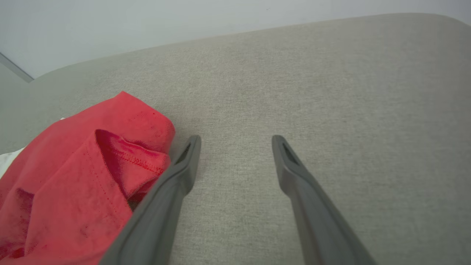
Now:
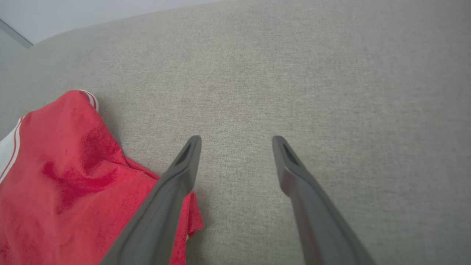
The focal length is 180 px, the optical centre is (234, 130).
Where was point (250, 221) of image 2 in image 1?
[264, 221]
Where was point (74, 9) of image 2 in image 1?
[77, 45]
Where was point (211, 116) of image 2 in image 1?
[219, 132]
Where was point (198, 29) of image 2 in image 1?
[200, 60]
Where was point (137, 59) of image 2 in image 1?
[146, 87]
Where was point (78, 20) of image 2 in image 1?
[81, 54]
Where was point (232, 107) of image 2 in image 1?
[238, 123]
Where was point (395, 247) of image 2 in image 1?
[392, 231]
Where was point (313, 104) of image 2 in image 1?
[307, 117]
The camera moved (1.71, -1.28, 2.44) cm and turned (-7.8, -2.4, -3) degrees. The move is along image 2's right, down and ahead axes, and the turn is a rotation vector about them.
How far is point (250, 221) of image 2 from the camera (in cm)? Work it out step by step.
In image 1: (264, 221)
Lens distortion: small
Without the rotation = (264, 221) rotated by (7.8, 2.4, 3) degrees = (266, 194)
Disparity in y = 194 − 221 = -27 px
Pixels from centre = 194 − 130 = 64 px
Depth = (focal length × move down − pixels from centre × move ahead) / disparity = (180 × (-1.28) − 64 × 2.44) / (-27) = (-230.4 − 156.16) / (-27) = -386.56 / (-27) = 14.3 cm
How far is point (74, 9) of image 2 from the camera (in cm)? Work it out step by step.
In image 1: (77, 45)
Lens distortion: too large to triangulate
Estimated depth ≈ 56.8 cm
